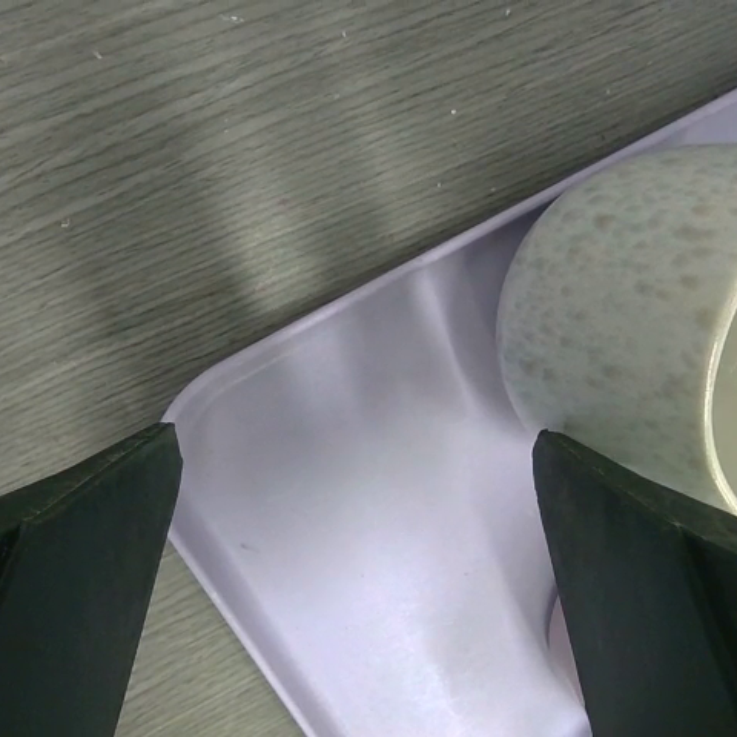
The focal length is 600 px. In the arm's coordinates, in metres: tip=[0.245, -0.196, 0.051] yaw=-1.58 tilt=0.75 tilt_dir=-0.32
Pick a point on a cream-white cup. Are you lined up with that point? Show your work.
Cream-white cup: at (676, 323)
Spot straight below the gripper: (323, 408)
Offset right in the image ≈ 0.049 m
Offset up in the image ≈ 0.032 m
Image right, in the arm's axes = (cos(yaw), sin(yaw)) = (cos(-1.58), sin(-1.58)) = (-0.009, -1.000)
Image up, in the arm's axes = (-sin(yaw), cos(yaw)) = (1.000, -0.009)
Move = offset right · image right + offset up · image up = 0.049 · (-0.009, -1.000) + 0.032 · (1.000, -0.009) = (0.032, -0.049) m
Target = tip + move = (0.245, -0.196) + (0.032, -0.049) = (0.277, -0.245) m
Length of the move = √(0.032² + (-0.049)²) = 0.059 m
Lined up (within 0.02 m)? 0.059 ≥ 0.02, so no
